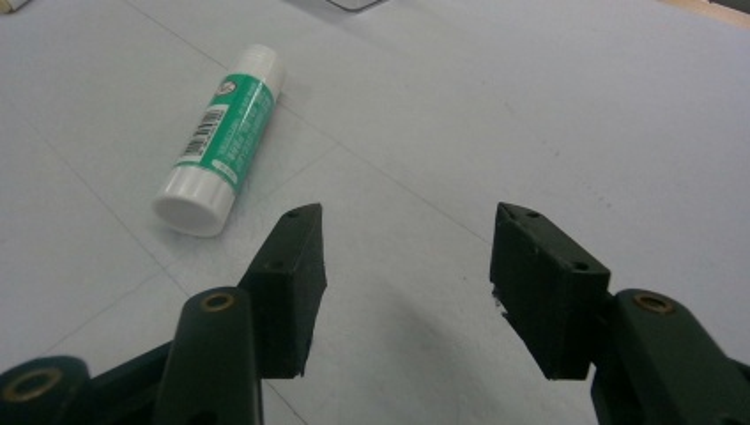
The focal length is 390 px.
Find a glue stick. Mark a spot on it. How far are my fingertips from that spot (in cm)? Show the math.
Where the fingertips would meet: at (404, 241), depth ≈ 11.2 cm
Glue stick: at (220, 140), depth ≈ 14.5 cm
Ahead = object depth − fingertip depth = 14.5 − 11.2 = 3.3 cm
Right of the fingertips ≈ -6.7 cm
Down from the fingertips ≈ -3.6 cm
Distance = √(ahead² + right² + down²) = √(3.3² + (-6.7)² + (-3.6)²) = 8.3 cm
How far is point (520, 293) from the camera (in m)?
0.087
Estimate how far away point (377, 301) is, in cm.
13.8
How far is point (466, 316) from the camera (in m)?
0.137
